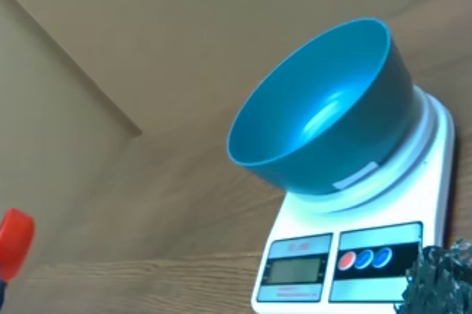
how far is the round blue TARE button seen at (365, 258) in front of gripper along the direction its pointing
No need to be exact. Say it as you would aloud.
one hundred seventy-nine millimetres
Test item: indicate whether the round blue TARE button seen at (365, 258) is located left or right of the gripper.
right
